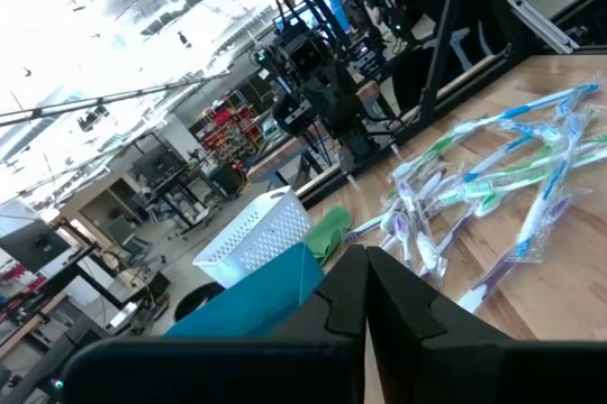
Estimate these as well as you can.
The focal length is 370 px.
In order to align with the toothbrush at (474, 296), should the arm translate left or right? Tell me briefly.
Looks like right.
Going 8.4 centimetres along the direction the fingers point: short of the toothbrush at (474, 296) still?
yes
My hand camera: how far up or down to the toothbrush at (474, 296) from my aim? Round it. Answer in a sentence.
Jog 12 centimetres down.
